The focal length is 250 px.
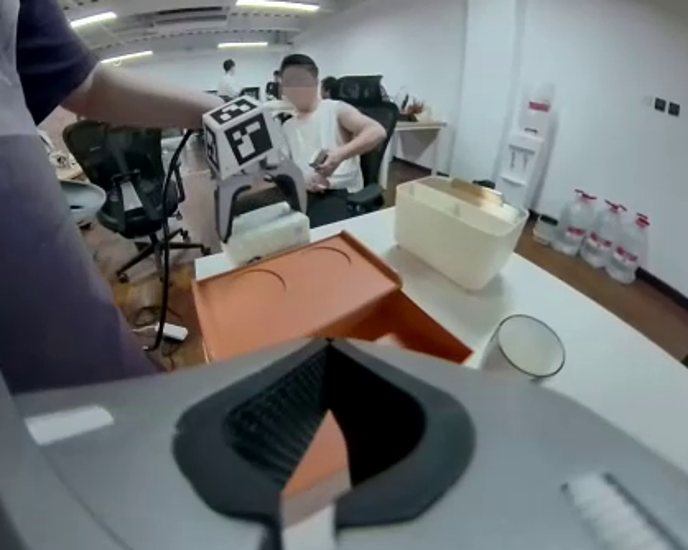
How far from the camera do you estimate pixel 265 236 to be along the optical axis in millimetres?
359

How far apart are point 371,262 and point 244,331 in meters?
0.206

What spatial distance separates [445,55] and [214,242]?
3.646m

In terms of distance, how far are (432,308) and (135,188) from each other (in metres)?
1.744

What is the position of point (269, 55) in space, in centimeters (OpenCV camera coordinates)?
(-186.6, -529.0, 445.1)

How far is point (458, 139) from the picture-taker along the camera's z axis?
8.901 feet

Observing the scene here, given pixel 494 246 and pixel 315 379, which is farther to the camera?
pixel 494 246

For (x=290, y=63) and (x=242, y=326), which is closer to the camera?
(x=242, y=326)

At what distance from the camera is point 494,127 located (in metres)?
2.270

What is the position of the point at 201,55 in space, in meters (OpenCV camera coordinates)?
(-3.311, -4.843, 3.778)

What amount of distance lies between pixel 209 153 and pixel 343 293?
25.2 centimetres

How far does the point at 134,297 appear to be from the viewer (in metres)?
1.510

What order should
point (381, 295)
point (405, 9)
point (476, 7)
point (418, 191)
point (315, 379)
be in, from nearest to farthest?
point (315, 379) < point (381, 295) < point (418, 191) < point (476, 7) < point (405, 9)

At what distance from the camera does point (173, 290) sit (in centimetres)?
160.0

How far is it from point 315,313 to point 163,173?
1.705m

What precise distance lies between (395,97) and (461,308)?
12.271 feet

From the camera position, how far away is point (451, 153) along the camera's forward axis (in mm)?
3041

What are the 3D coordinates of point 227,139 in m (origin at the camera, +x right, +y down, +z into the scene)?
(-0.129, -0.144, 0.229)

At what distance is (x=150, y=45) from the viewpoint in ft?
10.226

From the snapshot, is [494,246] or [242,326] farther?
[494,246]

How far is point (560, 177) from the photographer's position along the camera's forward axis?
78.56 inches

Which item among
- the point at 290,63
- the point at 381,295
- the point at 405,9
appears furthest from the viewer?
the point at 405,9

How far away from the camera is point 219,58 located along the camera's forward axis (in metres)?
3.996
